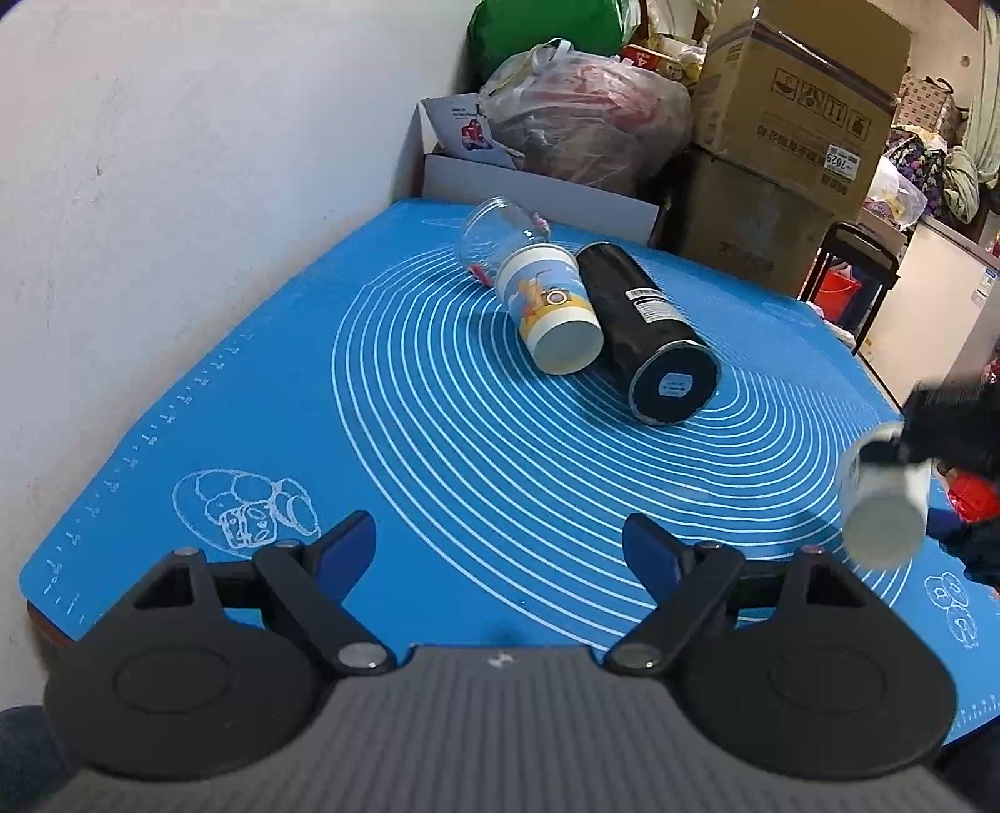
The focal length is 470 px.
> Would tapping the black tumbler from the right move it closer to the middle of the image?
yes
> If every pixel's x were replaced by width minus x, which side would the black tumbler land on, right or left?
left
